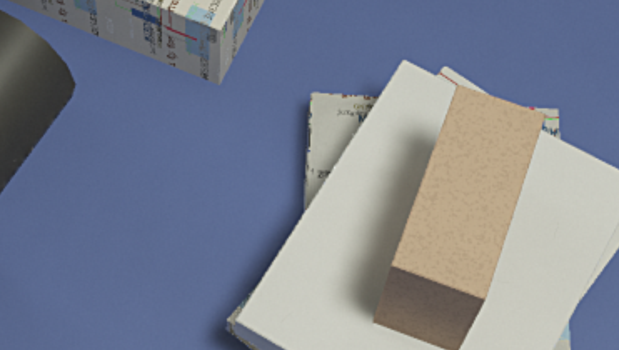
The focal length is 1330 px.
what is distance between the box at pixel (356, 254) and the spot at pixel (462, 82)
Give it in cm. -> They're about 14.4 cm apart.
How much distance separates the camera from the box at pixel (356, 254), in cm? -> Approximately 73.4 cm.
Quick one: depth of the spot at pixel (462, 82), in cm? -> The depth is 81.3 cm.
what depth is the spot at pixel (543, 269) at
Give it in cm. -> 73.8 cm.
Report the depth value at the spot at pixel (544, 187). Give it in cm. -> 76.0 cm.
